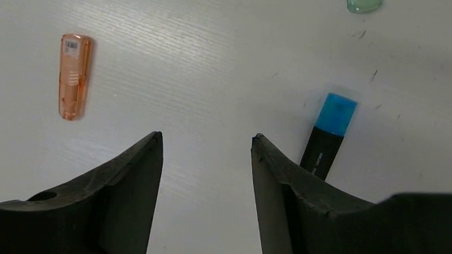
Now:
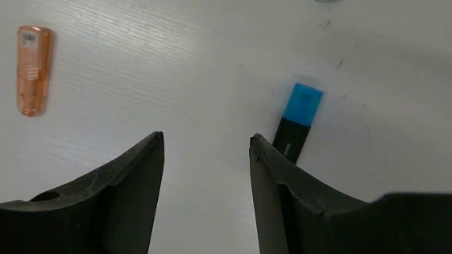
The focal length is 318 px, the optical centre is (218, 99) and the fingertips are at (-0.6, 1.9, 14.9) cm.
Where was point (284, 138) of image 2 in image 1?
[316, 147]
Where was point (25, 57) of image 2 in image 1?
[67, 64]
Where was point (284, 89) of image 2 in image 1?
[316, 99]
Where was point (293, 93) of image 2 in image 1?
[326, 103]
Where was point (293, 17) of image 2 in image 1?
[327, 27]
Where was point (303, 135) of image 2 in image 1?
[336, 145]
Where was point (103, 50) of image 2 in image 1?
[140, 58]
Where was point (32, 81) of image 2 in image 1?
[73, 87]
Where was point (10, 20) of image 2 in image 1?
[54, 28]
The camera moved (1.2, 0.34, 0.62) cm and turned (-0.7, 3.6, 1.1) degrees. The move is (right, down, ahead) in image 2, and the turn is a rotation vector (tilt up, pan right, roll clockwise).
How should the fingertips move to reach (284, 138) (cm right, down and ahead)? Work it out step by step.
In image 1: (316, 147)
Lens distortion: small, but the shift is too small to rely on once the turn is undone
Depth ≈ 28.0 cm
Right of the camera = (x − centre x) × depth ÷ focal length = (284 − 218) × 28.0 ÷ 318 = 5.8 cm
Down from the camera = (y − centre y) × depth ÷ focal length = (138 − 99) × 28.0 ÷ 318 = 3.4 cm
Offset = (right, down, depth) − fingertips = (5.8, 3.4, 28.0) − (-0.6, 1.9, 14.9) = (6.4, 1.5, 13.1) cm
Between the fingers? no
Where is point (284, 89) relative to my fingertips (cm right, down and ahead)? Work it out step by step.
In image 1: (316, 99)
Lens distortion: small, but the shift is too small to rely on once the turn is undone
Depth ≈ 28.6 cm
Right of the camera = (x − centre x) × depth ÷ focal length = (284 − 218) × 28.6 ÷ 318 = 5.9 cm
Down from the camera = (y − centre y) × depth ÷ focal length = (89 − 99) × 28.6 ÷ 318 = -0.9 cm
Offset = (right, down, depth) − fingertips = (5.9, -0.9, 28.6) − (-0.6, 1.9, 14.9) = (6.5, -2.8, 13.7) cm
Between the fingers? no
